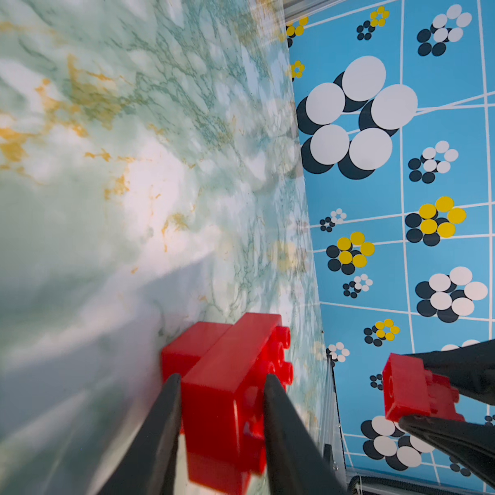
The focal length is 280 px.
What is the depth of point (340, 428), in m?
0.649
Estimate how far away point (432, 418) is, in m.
0.171
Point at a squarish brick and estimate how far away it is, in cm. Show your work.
Pixel: (187, 351)
Edge pixels: (162, 375), (211, 323)
Apparent span = sqrt((211 - 162)**2 + (375 - 323)**2) = 71 px
Real span ~ 3.0 cm
Depth = focal length * real span / apparent span = 280 * 3.0 / 71 = 11.8 cm
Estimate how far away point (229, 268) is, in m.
0.184
